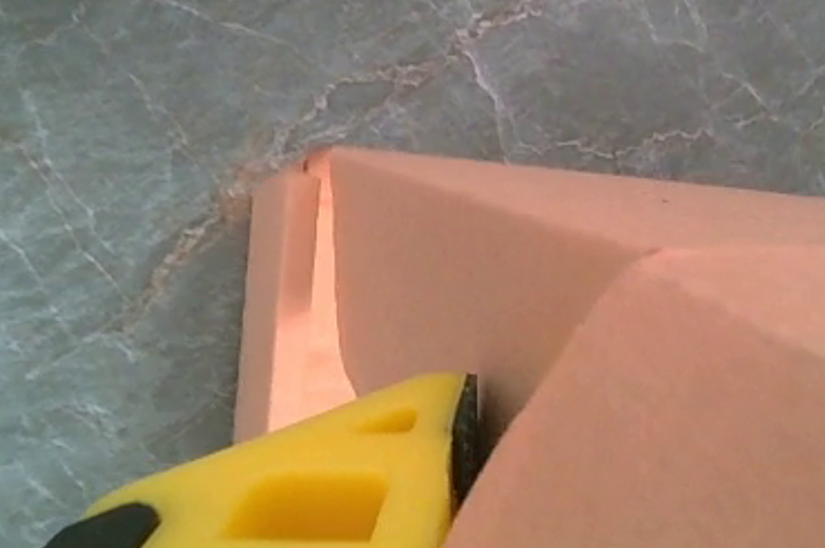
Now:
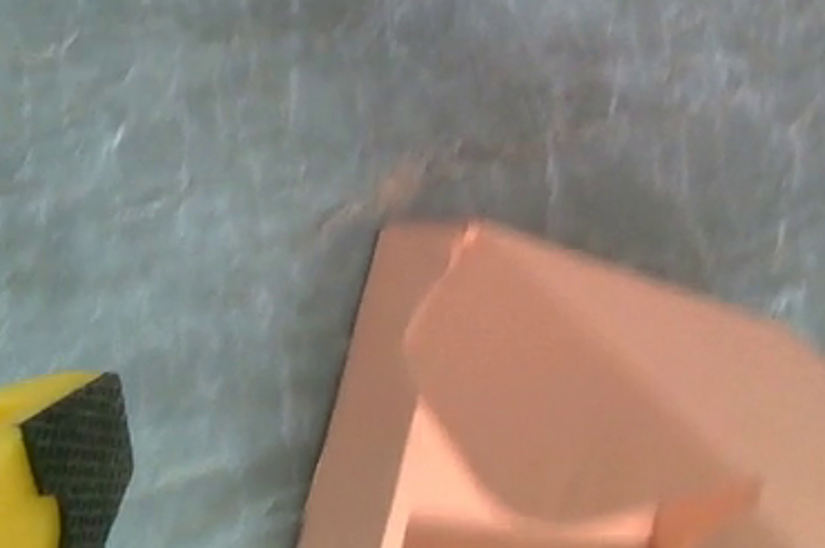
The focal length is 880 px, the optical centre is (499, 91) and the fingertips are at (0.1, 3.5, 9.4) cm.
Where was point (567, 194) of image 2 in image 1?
[519, 101]
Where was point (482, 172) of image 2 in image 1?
[373, 116]
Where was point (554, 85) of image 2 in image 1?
out of view
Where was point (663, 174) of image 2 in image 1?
[660, 22]
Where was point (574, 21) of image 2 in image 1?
out of view
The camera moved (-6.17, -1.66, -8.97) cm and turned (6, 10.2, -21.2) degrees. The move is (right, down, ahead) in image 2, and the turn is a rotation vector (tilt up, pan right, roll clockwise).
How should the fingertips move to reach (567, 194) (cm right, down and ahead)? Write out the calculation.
In image 1: (519, 101)
Lens distortion: small
Corrected for the turn = (519, 101) rotated by (-6, -10.2, 21.2) degrees = (342, 170)
Disparity in x = 342 - 567 = -225 px
Pixels from centre = 342 - 499 = -157 px
Depth = (focal length * move right - pixels from centre * move ahead) / disparity = (880 * (-6.17) - (-157) * (-8.97)) / (-225) = (-5429.6 - 1408.29) / (-225) = -6837.89 / (-225) = 30.4 cm
Right of the camera = (x - centre x) * depth / focal length = (567 - 499) * 30.4 / 880 = 2.3 cm
Down from the camera = (y - centre y) * depth / focal length = (194 - 91) * 30.4 / 880 = 3.6 cm
Offset = (right, down, depth) - fingertips = (2.3, 3.6, 30.4) - (0.1, 3.5, 9.4) = (2.2, 0.1, 21.0) cm
If I closed now, would that point be between the fingertips? no
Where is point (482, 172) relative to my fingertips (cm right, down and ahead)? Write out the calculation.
In image 1: (373, 116)
Lens distortion: small
Corrected for the turn = (373, 116) rotated by (-6, -10.2, 21.2) degrees = (192, 131)
Disparity in x = 192 - 482 = -290 px
Pixels from centre = 192 - 499 = -307 px
Depth = (focal length * move right - pixels from centre * move ahead) / disparity = (880 * (-6.17) - (-307) * (-8.97)) / (-290) = (-5429.6 - 2753.79) / (-290) = -8183.39 / (-290) = 28.2 cm
Right of the camera = (x - centre x) * depth / focal length = (482 - 499) * 28.2 / 880 = -0.5 cm
Down from the camera = (y - centre y) * depth / focal length = (172 - 91) * 28.2 / 880 = 2.6 cm
Offset = (right, down, depth) - fingertips = (-0.5, 2.6, 28.2) - (0.1, 3.5, 9.4) = (-0.6, -0.9, 18.8) cm
If I closed now, would that point be between the fingertips? no
